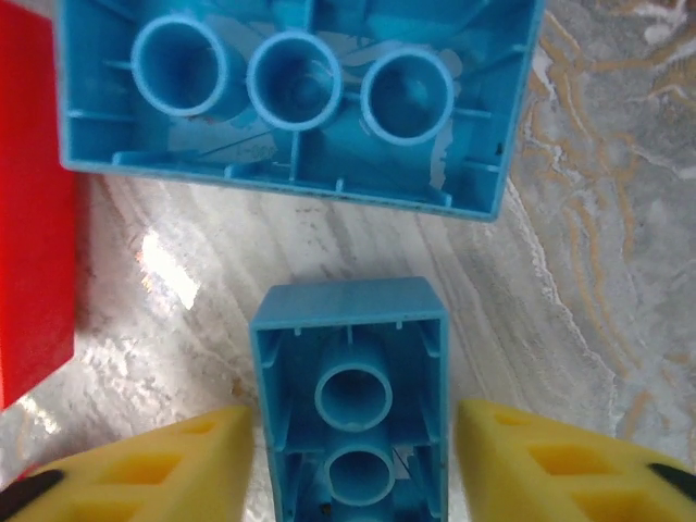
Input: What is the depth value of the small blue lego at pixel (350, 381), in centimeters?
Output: About 8.3 cm.
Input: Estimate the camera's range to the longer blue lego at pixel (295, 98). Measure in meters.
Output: 0.078 m from the camera.
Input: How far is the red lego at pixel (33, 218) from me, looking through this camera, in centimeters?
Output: 6.9 cm.
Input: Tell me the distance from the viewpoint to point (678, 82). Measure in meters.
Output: I'd estimate 0.080 m.
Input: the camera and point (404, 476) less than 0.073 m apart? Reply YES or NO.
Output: NO
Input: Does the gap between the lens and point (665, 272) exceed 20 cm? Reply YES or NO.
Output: NO
